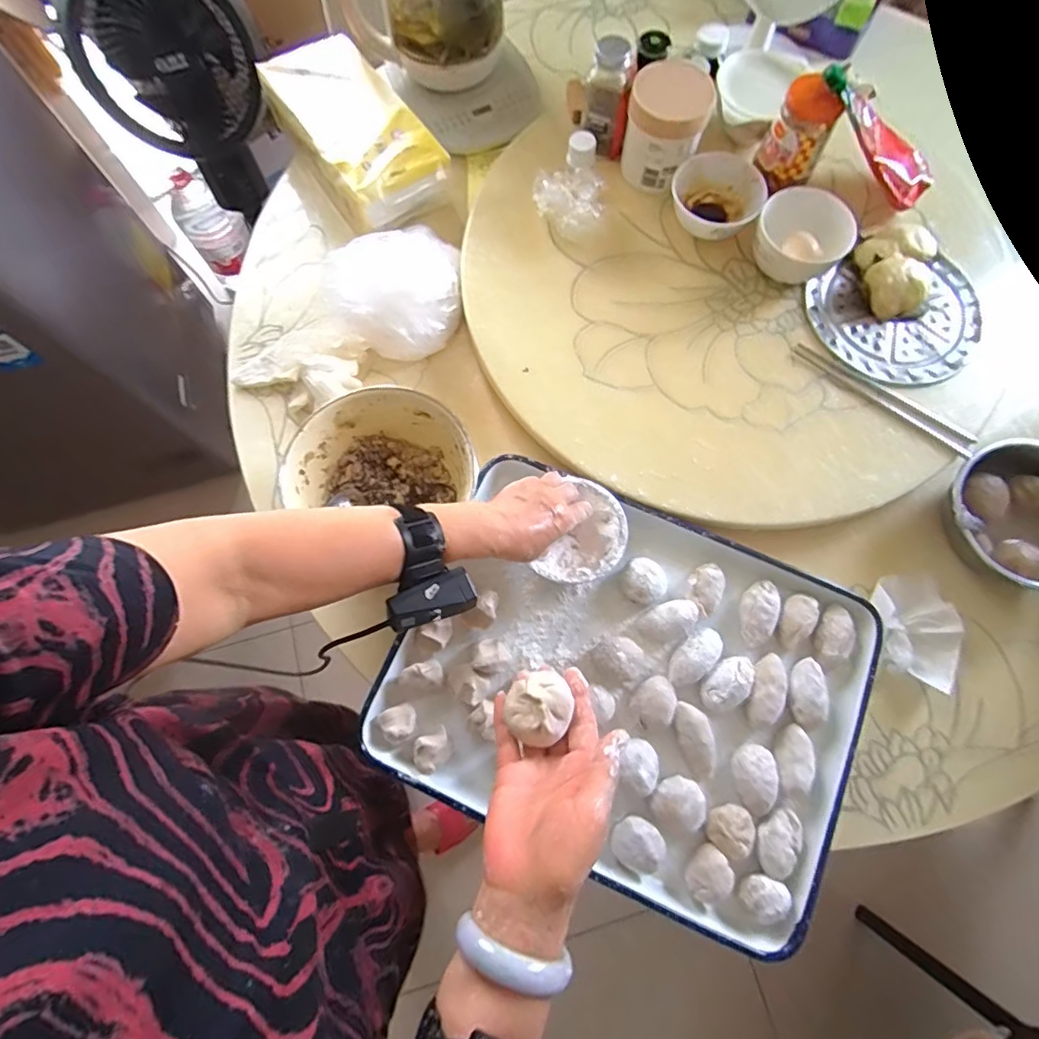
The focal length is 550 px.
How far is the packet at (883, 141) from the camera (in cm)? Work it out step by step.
Opposite edges: (849, 88), (919, 199)
Real size ≈ 15.9 cm
Size in pixels = √((919 - 849)² + (199 - 88)²) = 131 px
Depth = focal length · real size / size in pixels = 550 · 15.9 / 131 = 66.8 cm
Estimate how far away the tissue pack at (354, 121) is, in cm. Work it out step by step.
Opposite edges: (298, 46), (414, 214)
Real size ≈ 28.0 cm
Size in pixels = √((414 - 298)² + (214 - 46)²) = 204 px
Depth = focal length · real size / size in pixels = 550 · 28.0 / 204 = 75.5 cm
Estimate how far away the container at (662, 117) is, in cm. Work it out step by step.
Opposite edges: (689, 59), (634, 187)
Real size ≈ 17.7 cm
Size in pixels = √((689 - 634)² + (187 - 59)²) = 139 px
Depth = focal length · real size / size in pixels = 550 · 17.7 / 139 = 70.0 cm
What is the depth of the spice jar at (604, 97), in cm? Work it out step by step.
Opposite edges: (619, 35), (598, 155)
Real size ≈ 15.4 cm
Size in pixels = √((619 - 598)² + (155 - 35)²) = 122 px
Depth = focal length · real size / size in pixels = 550 · 15.4 / 122 = 69.4 cm
